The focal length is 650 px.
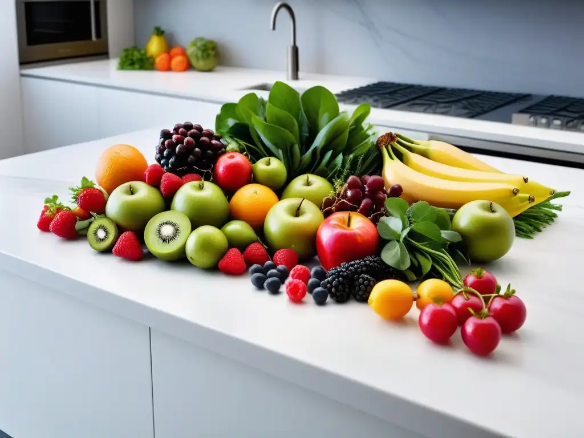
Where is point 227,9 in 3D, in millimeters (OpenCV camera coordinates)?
(-364, -1180, 3666)

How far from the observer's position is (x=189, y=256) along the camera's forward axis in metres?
1.08

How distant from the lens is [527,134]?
219 cm

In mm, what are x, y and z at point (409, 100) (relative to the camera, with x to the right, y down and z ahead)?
(489, -496, 2719)

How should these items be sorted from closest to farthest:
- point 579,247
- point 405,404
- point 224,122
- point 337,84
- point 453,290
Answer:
point 405,404 → point 453,290 → point 579,247 → point 224,122 → point 337,84

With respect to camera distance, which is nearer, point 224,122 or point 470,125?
point 224,122

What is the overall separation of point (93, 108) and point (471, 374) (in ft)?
9.26

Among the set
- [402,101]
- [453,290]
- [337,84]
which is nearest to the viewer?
[453,290]

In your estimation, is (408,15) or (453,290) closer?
(453,290)

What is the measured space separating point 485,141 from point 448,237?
50.0 inches

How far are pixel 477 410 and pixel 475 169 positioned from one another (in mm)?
766

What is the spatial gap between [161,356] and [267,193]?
350mm

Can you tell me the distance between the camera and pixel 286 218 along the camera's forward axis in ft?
3.67

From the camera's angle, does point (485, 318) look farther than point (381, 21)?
No

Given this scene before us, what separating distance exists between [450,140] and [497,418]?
1712 mm

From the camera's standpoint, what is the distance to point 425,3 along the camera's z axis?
304 centimetres

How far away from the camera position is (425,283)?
0.96 m

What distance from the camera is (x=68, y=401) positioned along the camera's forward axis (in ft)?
3.93

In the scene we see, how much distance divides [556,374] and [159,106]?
2.49 metres

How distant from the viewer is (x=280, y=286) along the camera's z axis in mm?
1024

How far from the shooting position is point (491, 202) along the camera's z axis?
1.15 m

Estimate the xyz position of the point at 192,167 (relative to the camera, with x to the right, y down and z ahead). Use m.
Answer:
(-0.19, -0.10, 1.26)

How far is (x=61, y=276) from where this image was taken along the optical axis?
1067 mm
